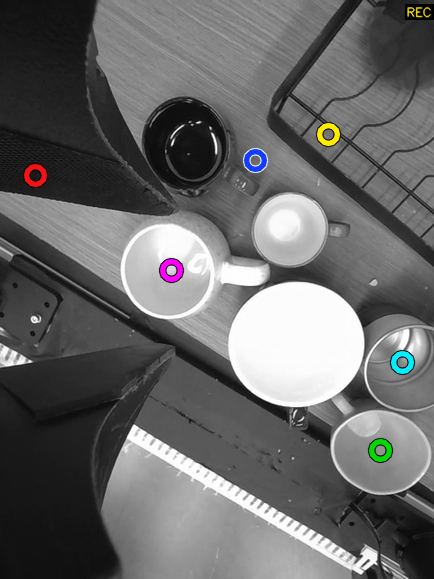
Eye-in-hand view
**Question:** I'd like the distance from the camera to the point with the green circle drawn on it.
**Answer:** 14.7 inches

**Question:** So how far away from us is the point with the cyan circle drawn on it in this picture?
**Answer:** 13.5 inches

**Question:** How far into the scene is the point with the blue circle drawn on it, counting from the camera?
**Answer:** 13.3 inches

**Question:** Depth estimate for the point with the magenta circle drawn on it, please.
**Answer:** 14.3 inches

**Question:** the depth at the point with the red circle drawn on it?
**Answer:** 3.6 inches

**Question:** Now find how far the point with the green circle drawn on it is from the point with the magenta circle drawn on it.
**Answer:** 11.5 inches

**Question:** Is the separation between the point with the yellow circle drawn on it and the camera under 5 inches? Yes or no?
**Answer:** no

